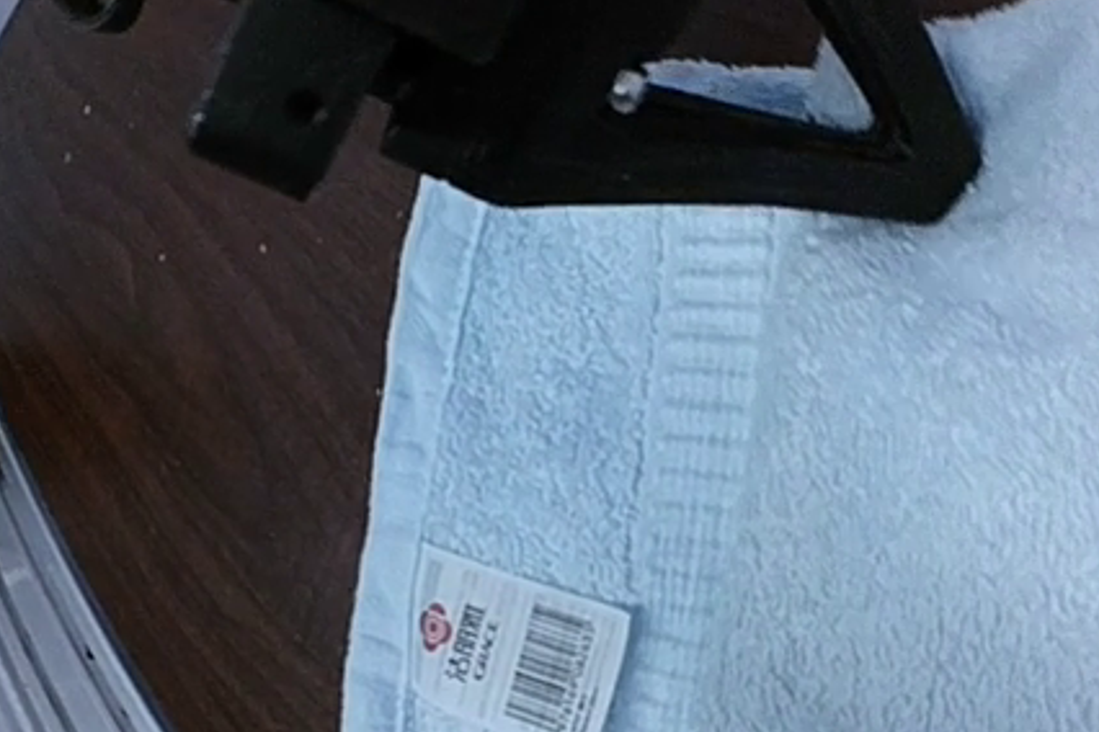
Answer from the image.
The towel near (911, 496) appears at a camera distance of 12.1 centimeters.
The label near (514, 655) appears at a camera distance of 16.0 centimeters.
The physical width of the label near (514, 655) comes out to 2.9 centimeters.
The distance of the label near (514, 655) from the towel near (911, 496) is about 8.0 centimeters.
